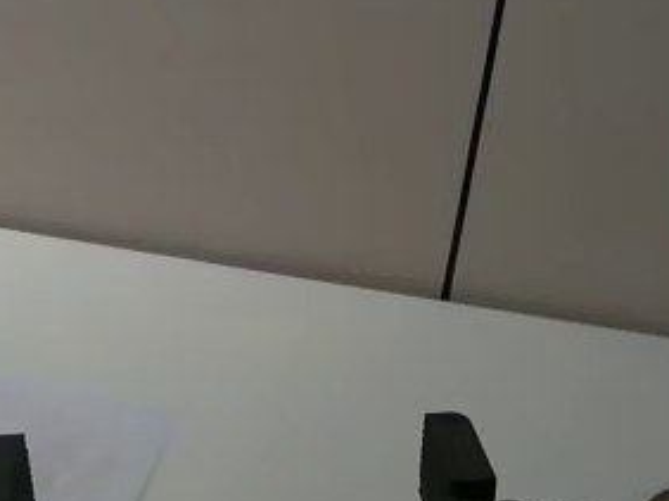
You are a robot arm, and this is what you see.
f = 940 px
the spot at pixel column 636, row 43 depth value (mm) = 456
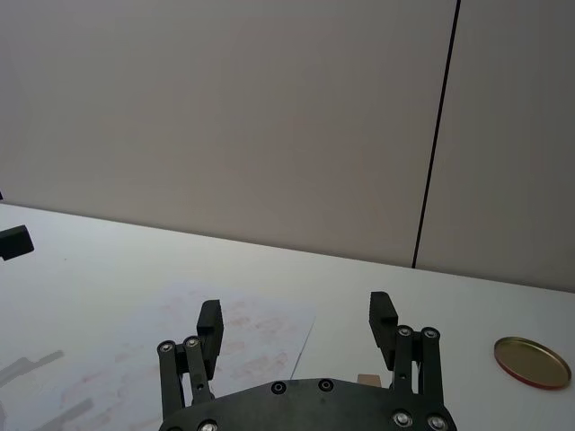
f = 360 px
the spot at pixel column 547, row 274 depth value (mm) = 475
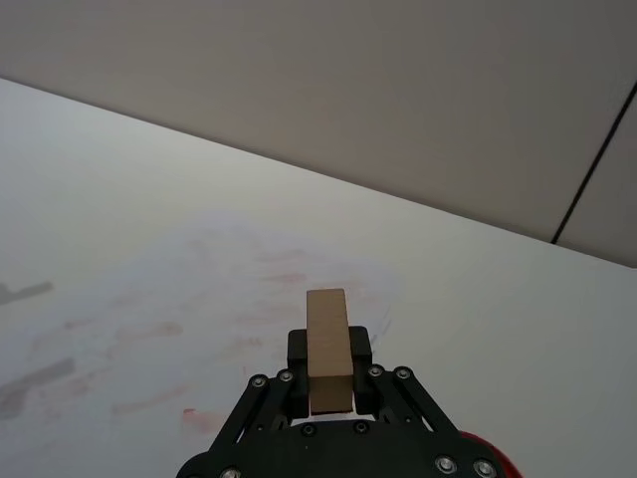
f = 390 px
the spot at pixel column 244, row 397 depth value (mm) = 139
